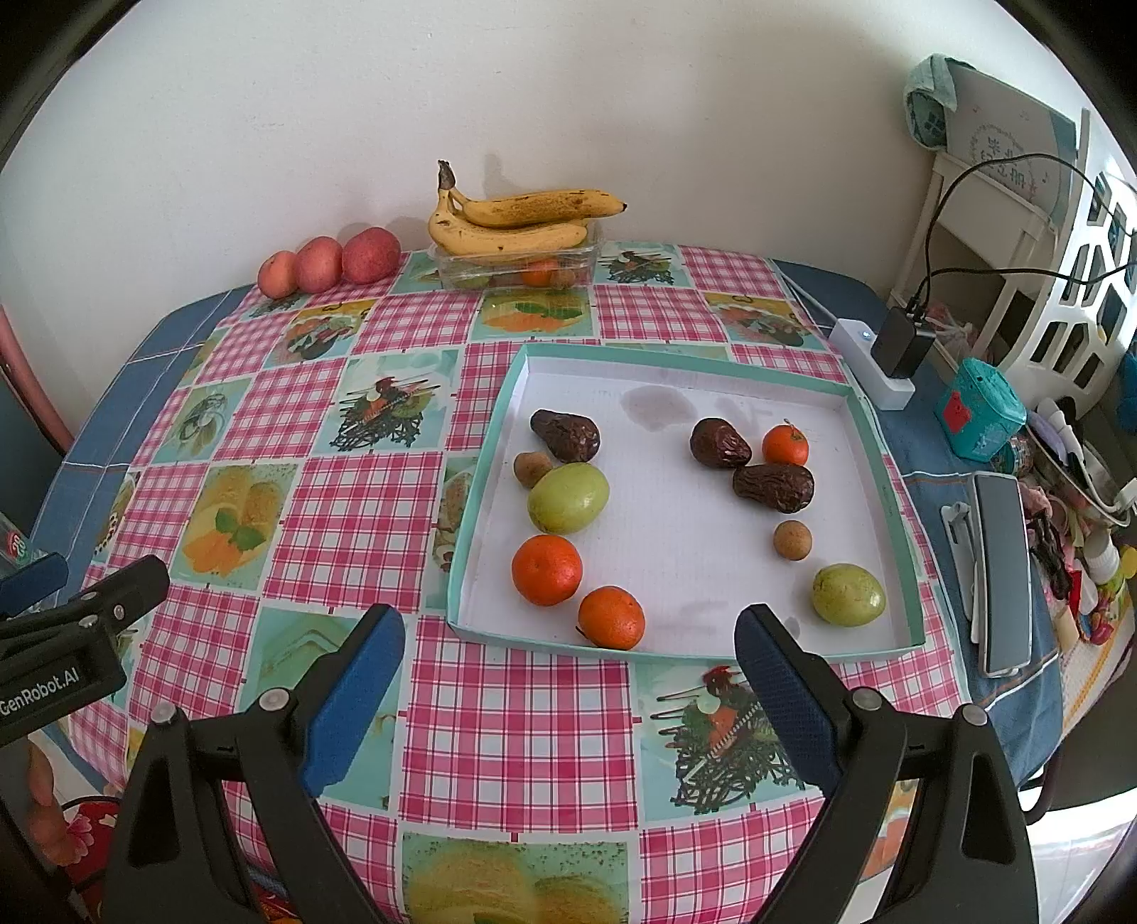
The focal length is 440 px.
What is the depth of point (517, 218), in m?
0.403
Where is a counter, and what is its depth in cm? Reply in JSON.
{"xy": [341, 527], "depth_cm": 27.5}
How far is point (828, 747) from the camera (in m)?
0.056
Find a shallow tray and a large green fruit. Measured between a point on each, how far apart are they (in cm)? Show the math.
Shallow tray: at (490, 456), depth ≈ 28.2 cm
Large green fruit: at (569, 498), depth ≈ 24.4 cm
Difference in the image plane ≈ 5.8 cm
Depth difference = 28.2 - 24.4 = 3.8 cm
Distance = √(difference in the image plane² + depth difference²) = √(5.8² + 3.8²) = 6.9 cm
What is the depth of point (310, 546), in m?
0.265
